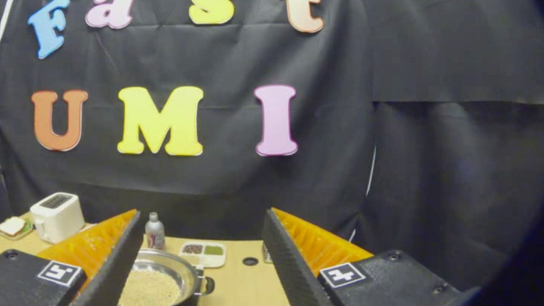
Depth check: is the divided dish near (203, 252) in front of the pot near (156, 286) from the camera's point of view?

no

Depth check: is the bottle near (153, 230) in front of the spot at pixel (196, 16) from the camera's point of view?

yes

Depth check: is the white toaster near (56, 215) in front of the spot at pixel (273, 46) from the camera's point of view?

yes

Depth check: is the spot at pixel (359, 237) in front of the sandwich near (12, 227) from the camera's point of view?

no

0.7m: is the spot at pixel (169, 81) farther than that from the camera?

yes

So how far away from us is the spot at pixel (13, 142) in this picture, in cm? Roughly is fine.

Its depth is about 68cm.

